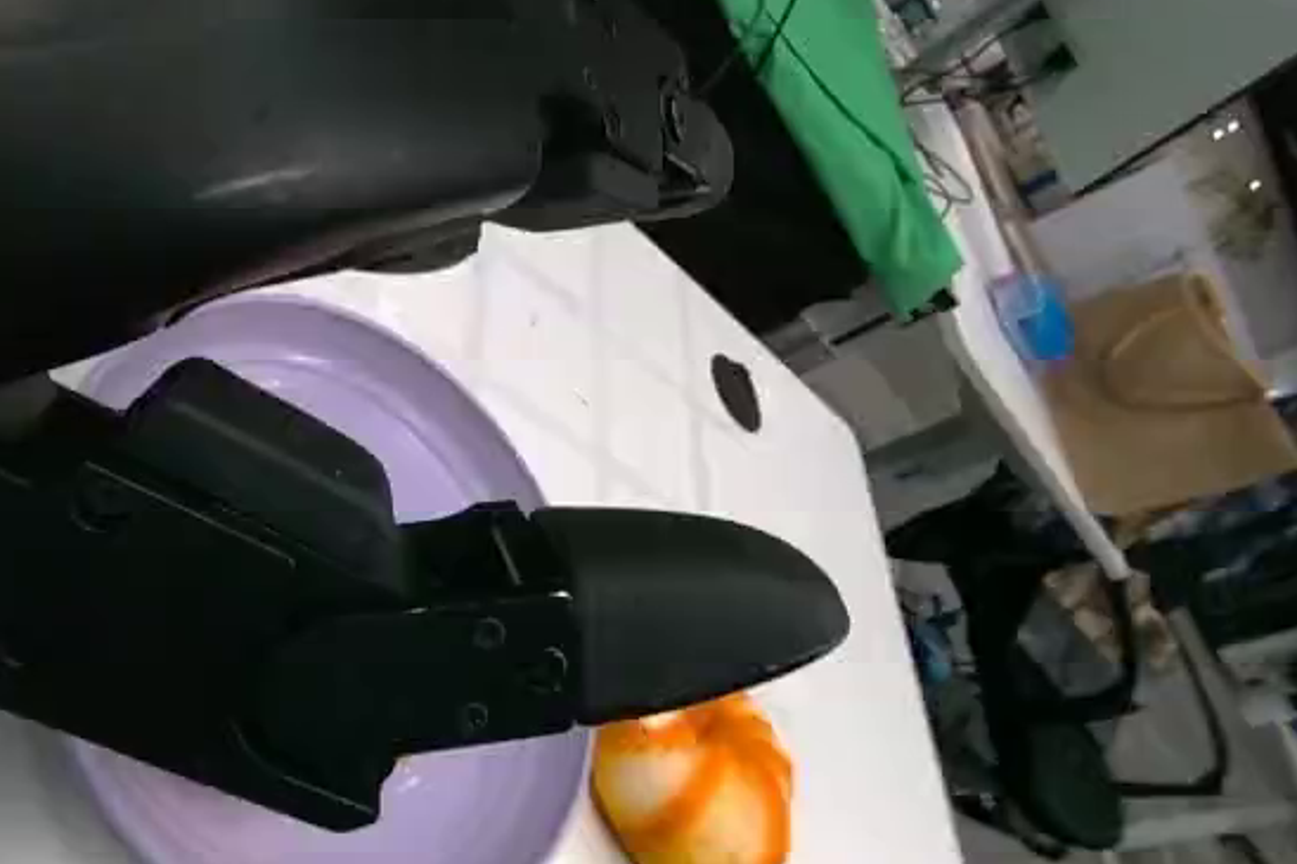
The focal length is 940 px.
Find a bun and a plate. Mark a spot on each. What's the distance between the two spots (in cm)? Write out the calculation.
Bun: at (692, 791), depth ~ 34.0 cm
Plate: at (358, 860), depth ~ 26.4 cm
Gap in the image plane ~ 10.6 cm
Depth gap = 34.0 - 26.4 = 7.6 cm
Total distance = sqrt(gap in the image plane**2 + depth gap**2) = sqrt(10.6**2 + 7.6**2) = 13.0 cm
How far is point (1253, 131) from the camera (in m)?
5.312
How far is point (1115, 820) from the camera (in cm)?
165.1
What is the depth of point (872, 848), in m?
0.516
